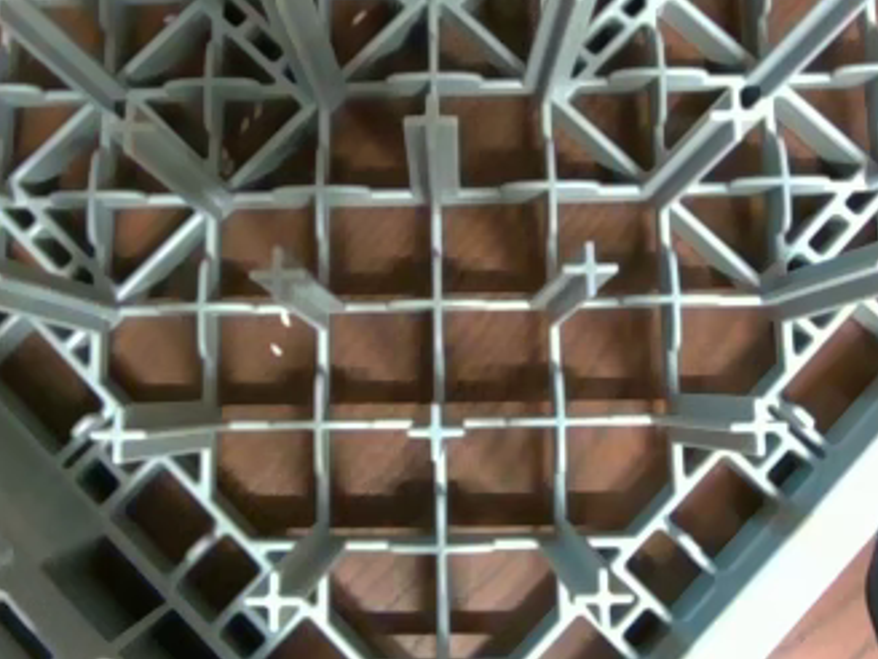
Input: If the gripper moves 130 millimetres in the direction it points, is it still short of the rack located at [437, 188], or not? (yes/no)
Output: yes
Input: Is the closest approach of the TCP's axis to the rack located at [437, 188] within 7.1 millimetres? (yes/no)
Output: no
